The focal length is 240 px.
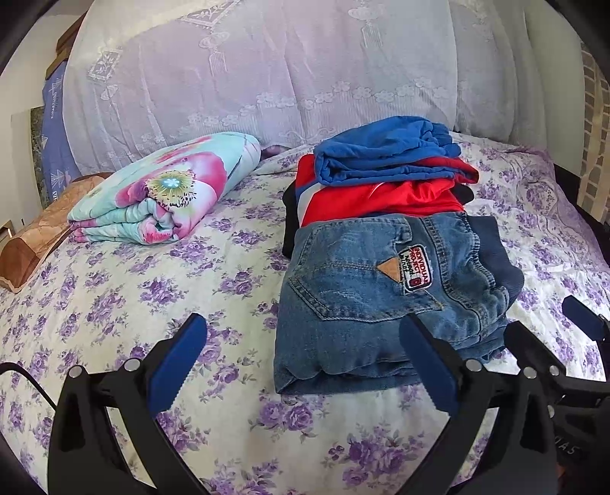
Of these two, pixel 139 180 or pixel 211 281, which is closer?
pixel 211 281

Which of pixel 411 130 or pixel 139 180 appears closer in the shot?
pixel 411 130

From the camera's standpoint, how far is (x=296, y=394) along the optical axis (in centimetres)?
16.2

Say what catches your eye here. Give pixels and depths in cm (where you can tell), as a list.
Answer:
- pale lace cover [267,76]
- brown satin cushion [34,244]
- folded quilt [168,190]: 32.1 cm
- white bedspread [114,305]: 22.1 cm

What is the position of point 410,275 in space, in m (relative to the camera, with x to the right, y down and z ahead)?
(0.096, 0.022, 0.191)

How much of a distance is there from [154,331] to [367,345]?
211mm

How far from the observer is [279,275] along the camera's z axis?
0.29m

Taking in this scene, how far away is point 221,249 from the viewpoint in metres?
0.34

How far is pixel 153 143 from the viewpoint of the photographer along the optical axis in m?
0.65

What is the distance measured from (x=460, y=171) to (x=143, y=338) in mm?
434

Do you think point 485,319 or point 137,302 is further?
point 137,302

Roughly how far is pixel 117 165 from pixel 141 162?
1.141 ft

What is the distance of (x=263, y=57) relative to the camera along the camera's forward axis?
1.611 ft

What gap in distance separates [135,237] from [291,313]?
332mm

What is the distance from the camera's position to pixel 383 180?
0.27m

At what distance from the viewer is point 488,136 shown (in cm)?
49.3

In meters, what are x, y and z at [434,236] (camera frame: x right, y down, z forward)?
(0.126, -0.014, 0.199)

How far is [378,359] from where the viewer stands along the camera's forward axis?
13.7 centimetres
